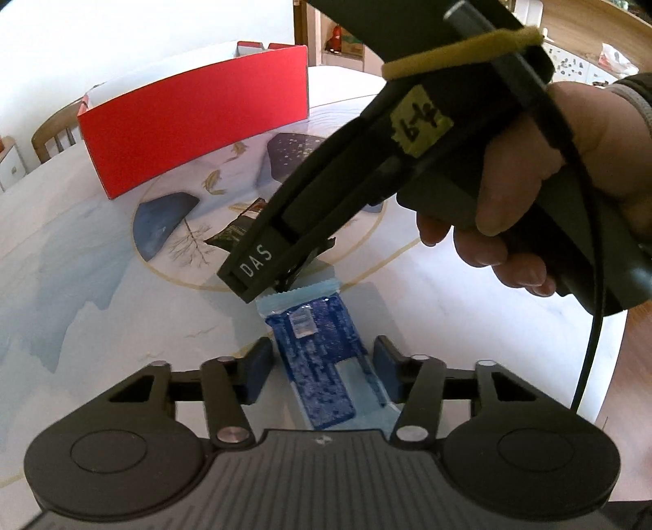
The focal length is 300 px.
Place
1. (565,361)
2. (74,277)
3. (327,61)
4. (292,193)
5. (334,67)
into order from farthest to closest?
1. (327,61)
2. (334,67)
3. (74,277)
4. (565,361)
5. (292,193)

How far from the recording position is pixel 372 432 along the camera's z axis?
2.33 inches

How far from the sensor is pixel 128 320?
181 millimetres

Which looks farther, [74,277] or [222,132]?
[222,132]

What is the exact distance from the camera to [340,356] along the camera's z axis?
148 mm

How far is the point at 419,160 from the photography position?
7.1cm

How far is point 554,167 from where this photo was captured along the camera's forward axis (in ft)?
0.21

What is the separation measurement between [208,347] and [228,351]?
0.045ft

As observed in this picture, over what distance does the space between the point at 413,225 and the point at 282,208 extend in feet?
0.58

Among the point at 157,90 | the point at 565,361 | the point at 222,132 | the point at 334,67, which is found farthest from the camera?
the point at 334,67

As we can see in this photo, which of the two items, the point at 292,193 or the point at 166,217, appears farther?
the point at 166,217

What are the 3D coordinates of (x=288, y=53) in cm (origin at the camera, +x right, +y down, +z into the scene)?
(-4.1, -26.3, 29.7)

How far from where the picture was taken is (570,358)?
6.10 inches

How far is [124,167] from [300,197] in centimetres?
29.4

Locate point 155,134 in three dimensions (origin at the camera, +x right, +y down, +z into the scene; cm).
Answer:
(-17.9, -14.8, 26.8)

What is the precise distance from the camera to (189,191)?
27.8cm

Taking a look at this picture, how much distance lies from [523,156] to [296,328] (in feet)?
0.42

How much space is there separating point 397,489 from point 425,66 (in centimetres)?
8.4

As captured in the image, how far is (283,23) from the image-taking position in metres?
1.03

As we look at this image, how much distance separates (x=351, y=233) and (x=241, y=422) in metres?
0.18

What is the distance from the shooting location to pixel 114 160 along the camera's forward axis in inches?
9.99

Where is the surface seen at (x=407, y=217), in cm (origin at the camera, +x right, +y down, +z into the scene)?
(7.1, -4.5, 24.6)

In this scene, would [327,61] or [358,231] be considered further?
[327,61]
